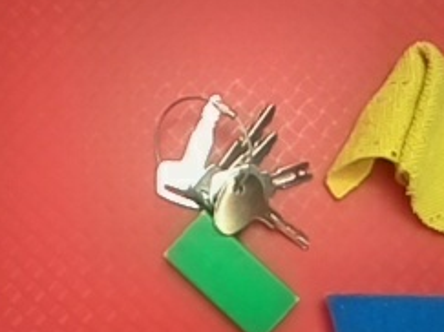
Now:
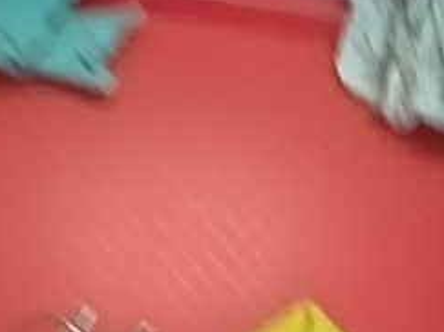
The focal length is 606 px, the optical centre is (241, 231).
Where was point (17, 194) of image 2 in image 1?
[137, 15]
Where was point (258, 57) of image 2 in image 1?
out of view
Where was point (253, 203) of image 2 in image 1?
out of view
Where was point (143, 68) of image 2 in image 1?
out of view
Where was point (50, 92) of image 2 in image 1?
out of view
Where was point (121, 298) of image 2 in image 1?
[243, 85]
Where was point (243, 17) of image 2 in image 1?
out of view
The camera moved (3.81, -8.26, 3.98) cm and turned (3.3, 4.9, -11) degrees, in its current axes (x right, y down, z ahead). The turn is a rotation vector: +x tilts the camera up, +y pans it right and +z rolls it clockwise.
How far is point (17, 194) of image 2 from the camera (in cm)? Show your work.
In image 1: (137, 15)
Lens distortion: small
Without the rotation = (137, 15) rotated by (-3.3, -4.9, 11) degrees = (126, 30)
Shift in y = 30 - 194 = -164 px
Pixels from centre = 30 - 231 = -201 px
Depth = (focal length * move down - pixels from centre * move ahead) / shift = (606 * (-8.26) - (-201) * 3.98) / (-164) = (-5005.56 - (-799.98)) / (-164) = -4205.58 / (-164) = 25.6 cm
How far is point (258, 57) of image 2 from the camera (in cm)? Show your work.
In image 1: out of view, so can't triangulate
Depth ~ 27.9 cm
